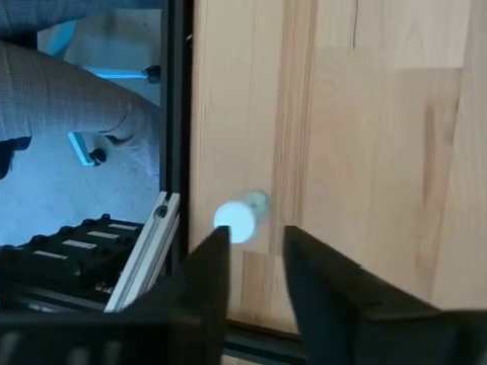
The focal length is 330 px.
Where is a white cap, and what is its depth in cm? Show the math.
Position in the image: (235, 214)
Opposite edges: (222, 206), (252, 236)
Size in the image = sqrt((252 - 222)^2 + (236 - 206)^2) = 42 px
Real size: about 2.6 cm
Distance = focal length * real size / size in the image = 330 * 2.6 / 42 = 20.4 cm
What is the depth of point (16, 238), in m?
1.464
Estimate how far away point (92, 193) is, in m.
1.276
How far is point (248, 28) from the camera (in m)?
0.251
